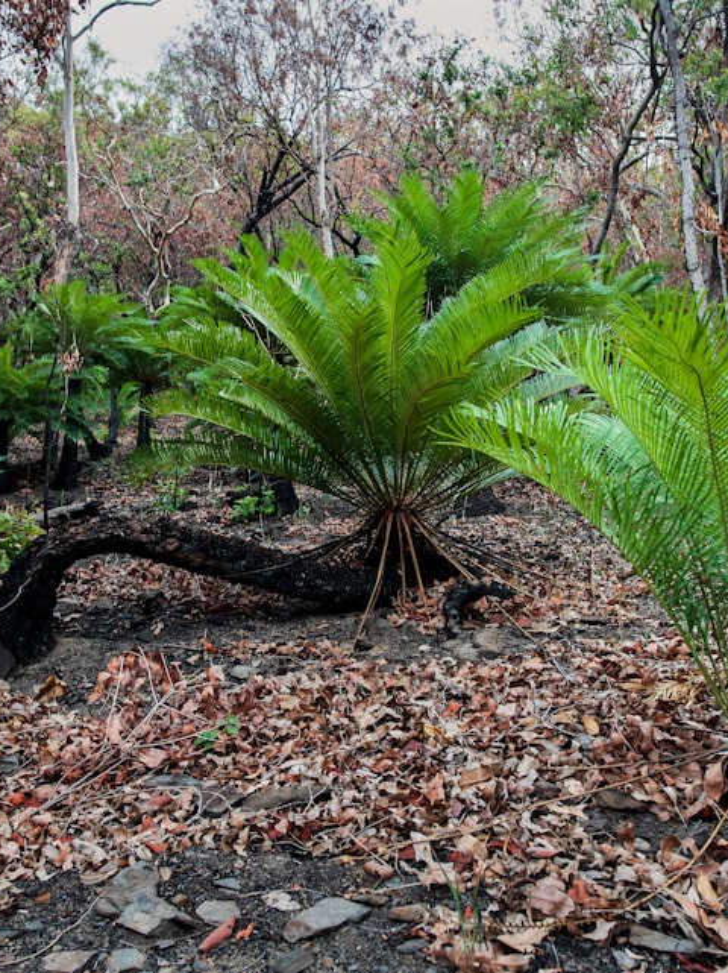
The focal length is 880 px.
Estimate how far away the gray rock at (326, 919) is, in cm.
233.2
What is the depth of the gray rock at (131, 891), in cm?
253.5
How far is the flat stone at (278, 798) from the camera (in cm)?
300.0
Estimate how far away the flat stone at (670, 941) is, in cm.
215.4
